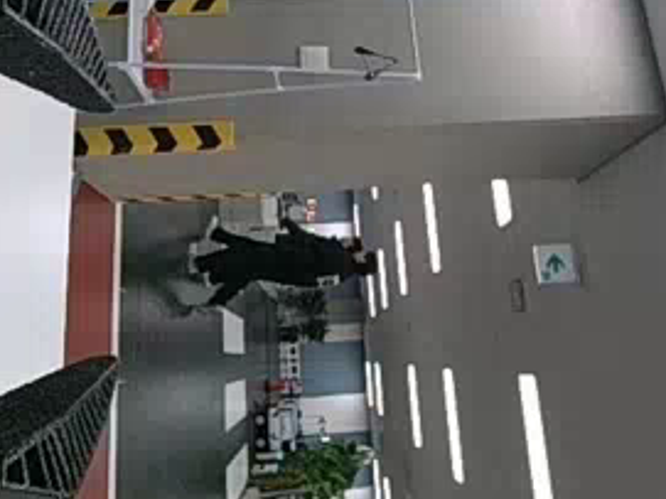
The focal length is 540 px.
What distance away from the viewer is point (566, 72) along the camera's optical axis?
233.4 cm

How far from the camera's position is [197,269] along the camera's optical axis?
524.3 centimetres

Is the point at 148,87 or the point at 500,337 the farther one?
the point at 500,337

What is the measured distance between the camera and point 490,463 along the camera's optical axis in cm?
507.4

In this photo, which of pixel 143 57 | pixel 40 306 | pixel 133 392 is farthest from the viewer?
pixel 133 392

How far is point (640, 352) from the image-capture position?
266.2cm

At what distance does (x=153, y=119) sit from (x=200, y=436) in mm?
3603

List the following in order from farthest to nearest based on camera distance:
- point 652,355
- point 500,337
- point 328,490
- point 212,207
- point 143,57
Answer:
point 328,490
point 212,207
point 500,337
point 652,355
point 143,57

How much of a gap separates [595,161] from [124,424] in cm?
294.6

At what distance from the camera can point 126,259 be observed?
3.20 metres

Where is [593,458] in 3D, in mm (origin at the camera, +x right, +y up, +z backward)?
(1528, -1225, -3186)

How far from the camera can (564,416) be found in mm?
3501

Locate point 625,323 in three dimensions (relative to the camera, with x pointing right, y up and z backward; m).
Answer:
(1.499, -0.376, -2.767)

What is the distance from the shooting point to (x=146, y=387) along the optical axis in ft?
11.33

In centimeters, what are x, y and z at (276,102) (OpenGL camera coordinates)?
(-24.3, 63.2, -226.0)

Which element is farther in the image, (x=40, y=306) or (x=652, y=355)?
(x=652, y=355)

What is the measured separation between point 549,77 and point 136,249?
2559mm

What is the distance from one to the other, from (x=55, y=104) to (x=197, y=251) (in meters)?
4.80

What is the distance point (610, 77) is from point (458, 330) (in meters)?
3.89

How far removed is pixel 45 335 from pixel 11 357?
6.6cm

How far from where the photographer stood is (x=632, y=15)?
7.890 feet

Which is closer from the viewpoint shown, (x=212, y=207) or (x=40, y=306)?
(x=40, y=306)

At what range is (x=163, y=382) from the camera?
384.2 cm
